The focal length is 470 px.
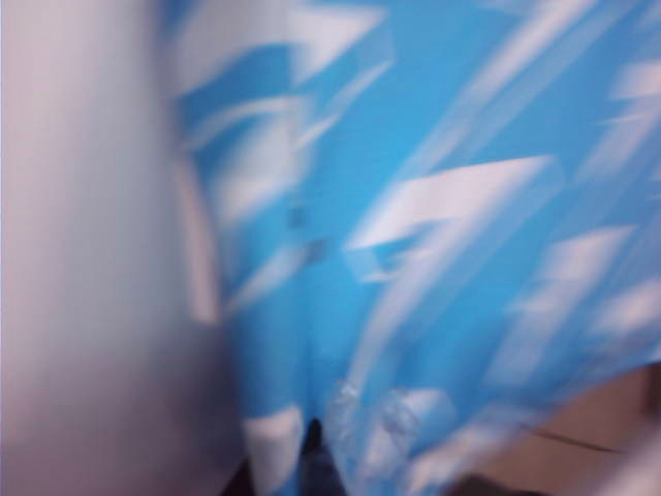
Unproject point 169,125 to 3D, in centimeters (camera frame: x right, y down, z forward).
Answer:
(-3.7, -2.7, 10.1)

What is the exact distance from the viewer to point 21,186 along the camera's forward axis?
88 mm

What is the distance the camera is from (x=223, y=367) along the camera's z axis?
118mm

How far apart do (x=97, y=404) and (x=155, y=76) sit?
7.1 cm

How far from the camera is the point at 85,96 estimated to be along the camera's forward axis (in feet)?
0.301

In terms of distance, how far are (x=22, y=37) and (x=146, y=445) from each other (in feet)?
0.290

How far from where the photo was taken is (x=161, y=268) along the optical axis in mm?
105

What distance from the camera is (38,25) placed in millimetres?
85

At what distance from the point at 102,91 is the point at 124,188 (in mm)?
19

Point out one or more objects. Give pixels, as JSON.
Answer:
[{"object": "jersey", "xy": [414, 258]}]

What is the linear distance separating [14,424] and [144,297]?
0.111ft

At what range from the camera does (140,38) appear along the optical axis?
9.6 centimetres

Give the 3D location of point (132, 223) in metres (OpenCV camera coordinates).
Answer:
(-0.044, -0.005, 0.100)

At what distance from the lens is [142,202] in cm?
10.1

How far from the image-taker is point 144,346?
106 millimetres
